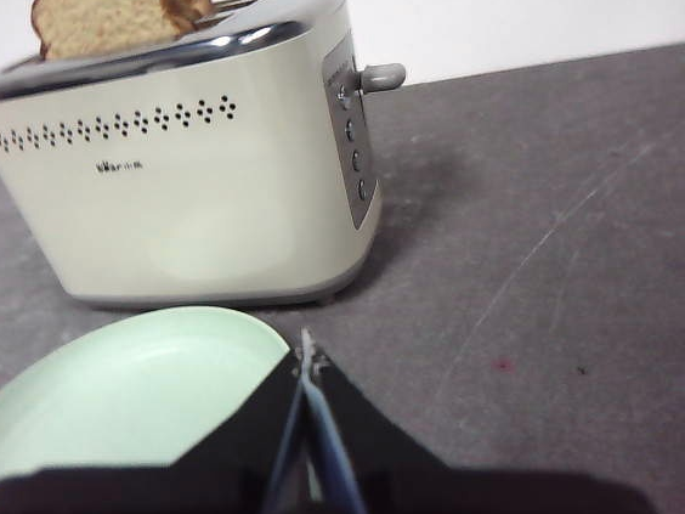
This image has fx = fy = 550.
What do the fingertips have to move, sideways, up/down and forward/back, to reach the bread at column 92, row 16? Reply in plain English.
Approximately 0.127 m to the left, 0.087 m up and 0.245 m forward.

